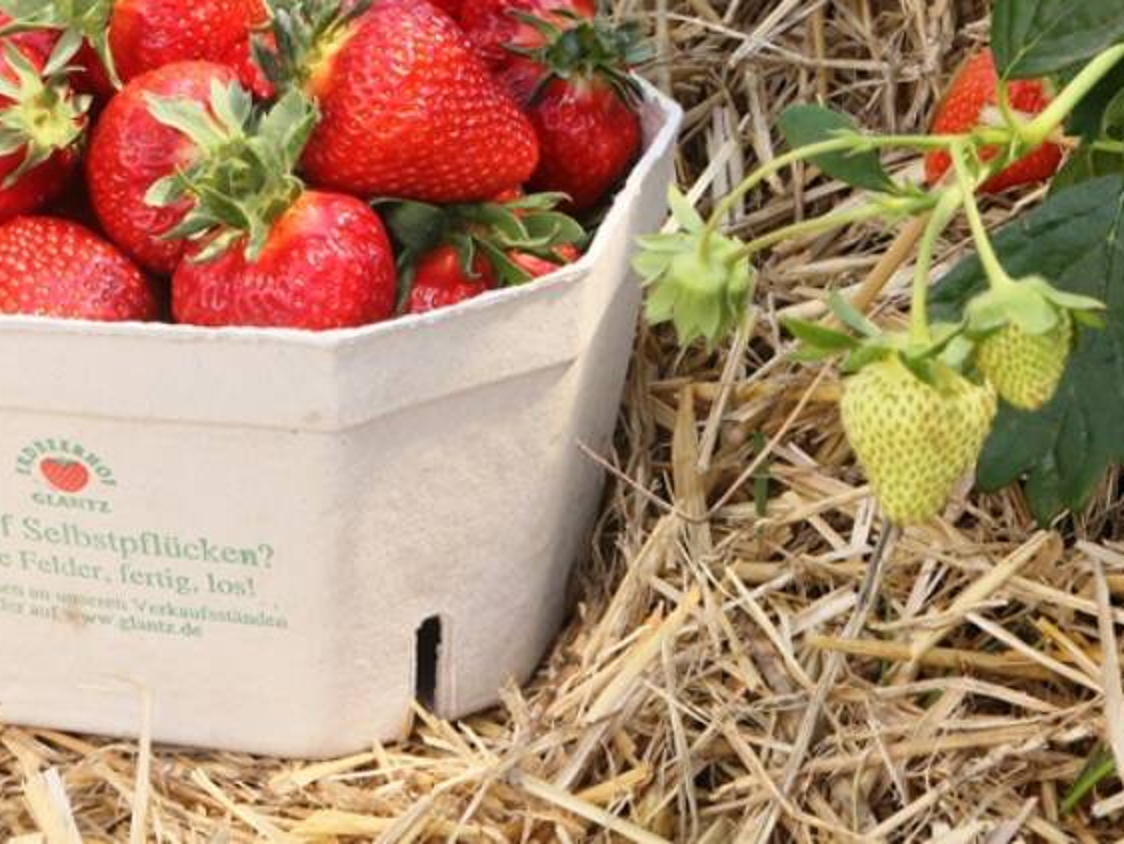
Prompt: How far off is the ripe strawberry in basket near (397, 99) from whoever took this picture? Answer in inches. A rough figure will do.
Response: 27 inches.

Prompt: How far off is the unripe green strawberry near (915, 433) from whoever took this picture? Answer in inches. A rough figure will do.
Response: 25 inches.

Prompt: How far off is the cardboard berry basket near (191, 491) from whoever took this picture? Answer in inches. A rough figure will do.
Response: 28 inches.

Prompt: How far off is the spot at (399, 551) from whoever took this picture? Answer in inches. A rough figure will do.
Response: 29 inches.

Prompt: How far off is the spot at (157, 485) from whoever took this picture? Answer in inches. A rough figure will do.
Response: 28 inches.

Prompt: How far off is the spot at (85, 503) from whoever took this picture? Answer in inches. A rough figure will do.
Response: 28 inches.

